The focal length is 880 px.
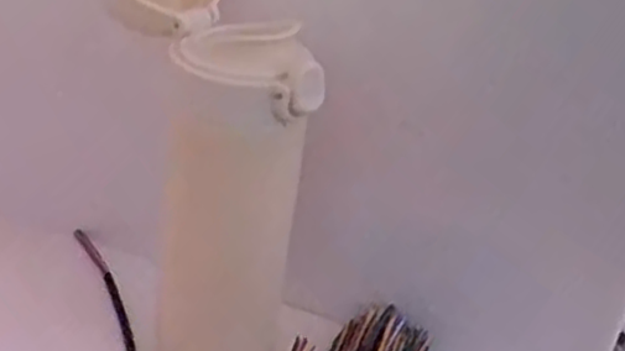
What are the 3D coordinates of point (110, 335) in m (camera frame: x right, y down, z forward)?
(-0.112, 0.089, 0.487)

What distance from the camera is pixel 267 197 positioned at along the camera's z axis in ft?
1.326

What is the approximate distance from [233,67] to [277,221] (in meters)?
0.084

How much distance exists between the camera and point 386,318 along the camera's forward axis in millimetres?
464

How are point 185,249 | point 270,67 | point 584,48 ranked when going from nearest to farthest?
point 584,48 < point 270,67 < point 185,249

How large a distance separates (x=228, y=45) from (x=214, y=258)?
111 millimetres

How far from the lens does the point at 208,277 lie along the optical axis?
0.432 m

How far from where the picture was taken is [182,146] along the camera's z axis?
39.8cm

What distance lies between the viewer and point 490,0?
32.7 cm

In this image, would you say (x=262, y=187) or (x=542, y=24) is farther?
(x=262, y=187)

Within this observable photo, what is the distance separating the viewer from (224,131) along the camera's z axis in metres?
0.383

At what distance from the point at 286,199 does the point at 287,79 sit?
0.070m

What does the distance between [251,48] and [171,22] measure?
43 mm

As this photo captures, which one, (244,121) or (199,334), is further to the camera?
(199,334)

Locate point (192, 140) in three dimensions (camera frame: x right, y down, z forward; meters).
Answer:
(-0.054, -0.016, 0.393)

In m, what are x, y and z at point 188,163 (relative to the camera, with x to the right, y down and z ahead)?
(-0.057, -0.005, 0.402)

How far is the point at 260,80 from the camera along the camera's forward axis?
36.6cm

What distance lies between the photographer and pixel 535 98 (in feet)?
1.138

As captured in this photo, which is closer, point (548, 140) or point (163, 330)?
point (548, 140)

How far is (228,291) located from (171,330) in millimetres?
43

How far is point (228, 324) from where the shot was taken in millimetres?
440

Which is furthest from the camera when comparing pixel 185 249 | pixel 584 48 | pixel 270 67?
pixel 185 249
